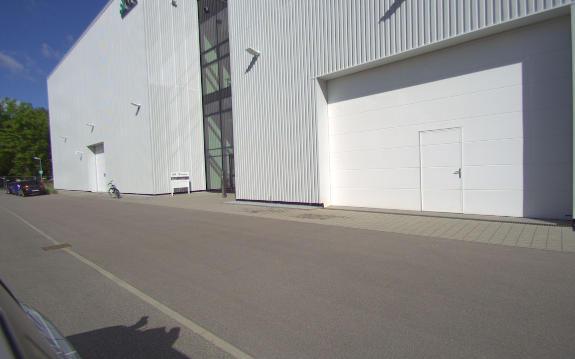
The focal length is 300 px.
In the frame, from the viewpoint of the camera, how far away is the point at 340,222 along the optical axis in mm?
7901

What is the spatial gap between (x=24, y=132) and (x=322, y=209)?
6056 cm

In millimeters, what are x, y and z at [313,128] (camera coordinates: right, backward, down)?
(1053, -10326, -1681)

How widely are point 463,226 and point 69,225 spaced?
11805 millimetres

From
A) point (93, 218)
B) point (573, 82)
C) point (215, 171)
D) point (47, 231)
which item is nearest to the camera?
point (573, 82)

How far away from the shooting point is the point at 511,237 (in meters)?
5.42

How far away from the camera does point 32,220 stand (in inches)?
478

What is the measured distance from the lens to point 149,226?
30.3 feet

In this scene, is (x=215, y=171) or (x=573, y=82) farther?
(x=215, y=171)

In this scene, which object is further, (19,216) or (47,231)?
(19,216)

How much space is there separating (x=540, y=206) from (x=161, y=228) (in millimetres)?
9591

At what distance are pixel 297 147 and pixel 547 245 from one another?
743 cm

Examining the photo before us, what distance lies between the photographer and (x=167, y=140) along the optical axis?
1993 centimetres

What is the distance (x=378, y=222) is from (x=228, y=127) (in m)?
18.1

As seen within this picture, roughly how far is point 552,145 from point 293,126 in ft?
23.6

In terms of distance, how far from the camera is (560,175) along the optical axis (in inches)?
260

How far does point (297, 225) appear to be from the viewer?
7.74m

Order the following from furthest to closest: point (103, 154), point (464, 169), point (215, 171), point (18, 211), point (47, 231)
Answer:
point (103, 154), point (215, 171), point (18, 211), point (47, 231), point (464, 169)

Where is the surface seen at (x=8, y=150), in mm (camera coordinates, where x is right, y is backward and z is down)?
(-44468, -48340, -4476)

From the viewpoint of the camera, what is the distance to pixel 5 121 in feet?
172

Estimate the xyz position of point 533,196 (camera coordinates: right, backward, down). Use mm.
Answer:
(5800, -6923, 396)

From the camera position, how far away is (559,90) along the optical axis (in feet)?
21.5

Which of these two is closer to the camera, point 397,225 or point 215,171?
point 397,225
